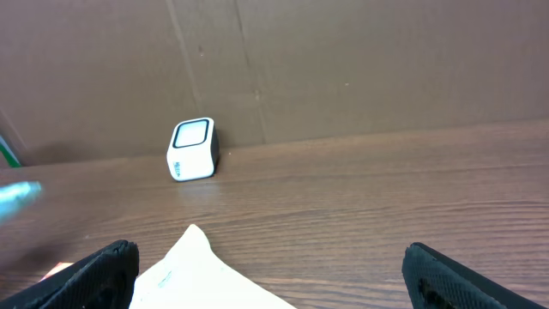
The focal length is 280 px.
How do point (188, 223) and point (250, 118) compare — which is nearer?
point (188, 223)

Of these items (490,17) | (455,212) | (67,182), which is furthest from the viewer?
(67,182)

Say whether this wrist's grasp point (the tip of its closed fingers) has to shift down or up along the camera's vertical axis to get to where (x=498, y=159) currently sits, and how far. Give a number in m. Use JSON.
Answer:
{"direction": "up", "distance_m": 0.025}

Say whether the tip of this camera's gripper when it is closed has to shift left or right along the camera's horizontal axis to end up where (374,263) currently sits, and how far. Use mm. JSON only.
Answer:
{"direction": "right", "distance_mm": 113}

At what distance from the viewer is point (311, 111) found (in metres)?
0.615

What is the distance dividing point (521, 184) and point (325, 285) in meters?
0.314

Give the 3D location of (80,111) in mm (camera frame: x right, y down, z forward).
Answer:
(-512, -113, 737)

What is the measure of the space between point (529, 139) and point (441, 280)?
57.0cm

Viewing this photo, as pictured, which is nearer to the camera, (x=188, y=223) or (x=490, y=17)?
(x=188, y=223)

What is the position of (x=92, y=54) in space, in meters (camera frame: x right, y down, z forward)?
(-0.425, -0.234, 0.652)

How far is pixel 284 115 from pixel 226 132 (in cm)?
15.2

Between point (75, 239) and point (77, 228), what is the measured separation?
0.116 ft

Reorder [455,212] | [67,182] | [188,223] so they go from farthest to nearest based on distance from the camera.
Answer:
1. [67,182]
2. [188,223]
3. [455,212]

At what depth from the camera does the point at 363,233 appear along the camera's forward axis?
35.0 centimetres

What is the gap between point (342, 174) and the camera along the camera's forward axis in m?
0.483

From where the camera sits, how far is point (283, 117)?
0.633 m

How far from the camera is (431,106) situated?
56.6 cm

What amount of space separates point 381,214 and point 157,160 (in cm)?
54.9

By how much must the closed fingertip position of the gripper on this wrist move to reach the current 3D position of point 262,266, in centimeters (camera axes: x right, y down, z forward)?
(-1.2, 10.0, 23.7)

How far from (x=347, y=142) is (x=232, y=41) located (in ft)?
1.053

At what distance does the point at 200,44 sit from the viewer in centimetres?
59.3

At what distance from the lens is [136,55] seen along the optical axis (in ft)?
2.068

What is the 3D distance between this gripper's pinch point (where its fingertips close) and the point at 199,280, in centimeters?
22.9

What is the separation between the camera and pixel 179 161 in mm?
546

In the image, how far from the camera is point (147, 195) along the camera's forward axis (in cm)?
54.1

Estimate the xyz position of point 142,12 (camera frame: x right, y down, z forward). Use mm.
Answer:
(-273, -298, 584)

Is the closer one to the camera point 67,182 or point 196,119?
point 196,119
